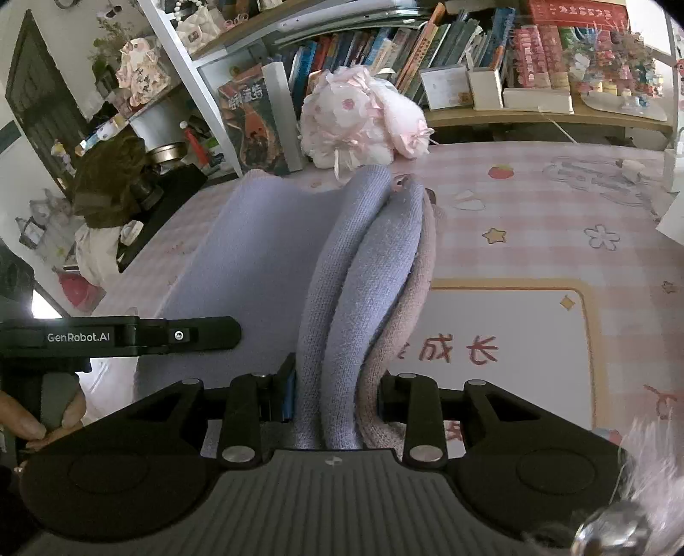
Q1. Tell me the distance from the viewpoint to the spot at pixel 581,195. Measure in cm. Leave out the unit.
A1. 28.9

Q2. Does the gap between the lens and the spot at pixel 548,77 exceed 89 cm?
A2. No

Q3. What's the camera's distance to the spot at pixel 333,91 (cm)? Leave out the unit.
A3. 42.6

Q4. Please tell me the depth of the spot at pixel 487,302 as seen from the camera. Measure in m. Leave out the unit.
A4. 0.253

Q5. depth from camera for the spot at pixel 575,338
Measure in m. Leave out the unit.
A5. 0.195

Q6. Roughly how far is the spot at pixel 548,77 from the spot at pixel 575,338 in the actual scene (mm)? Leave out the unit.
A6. 458

